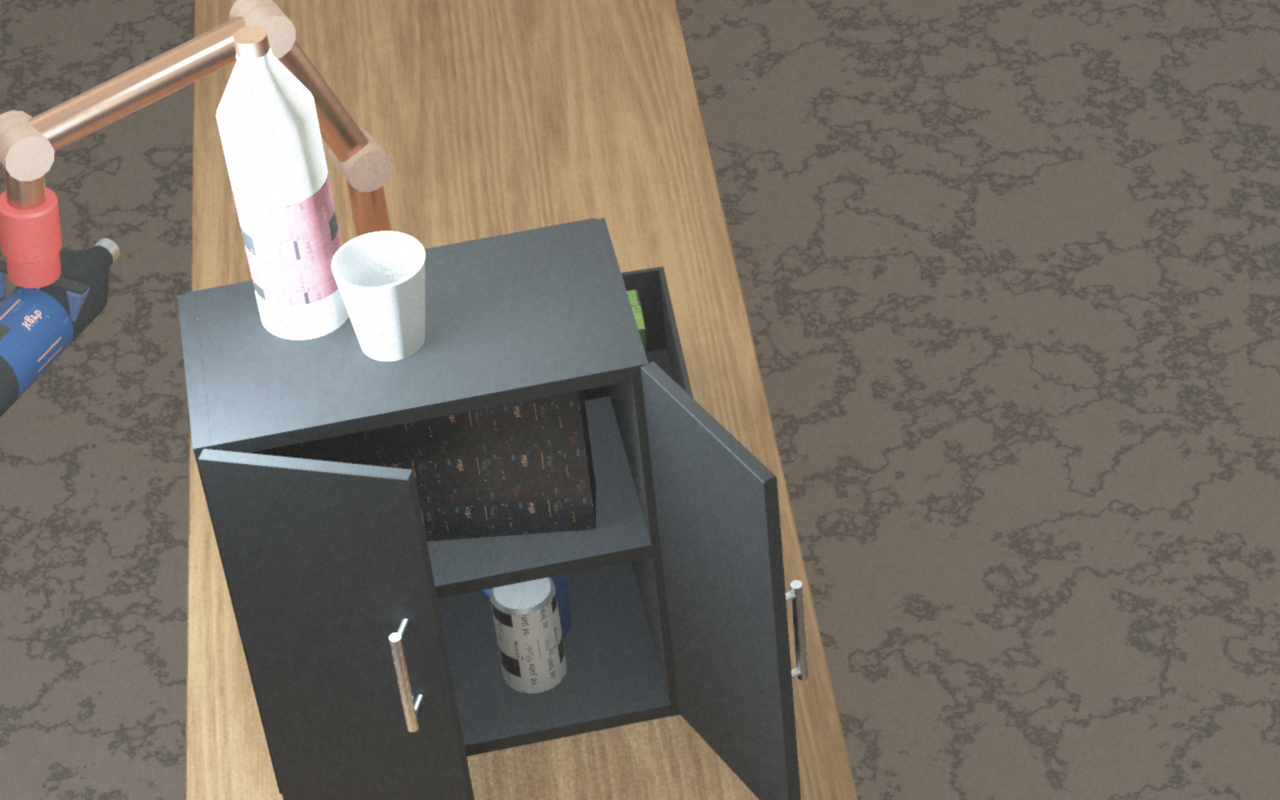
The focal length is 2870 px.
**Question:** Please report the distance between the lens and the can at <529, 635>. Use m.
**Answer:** 2.88 metres

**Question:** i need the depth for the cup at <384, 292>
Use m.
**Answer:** 2.59 metres

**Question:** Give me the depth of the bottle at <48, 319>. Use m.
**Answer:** 3.22 metres

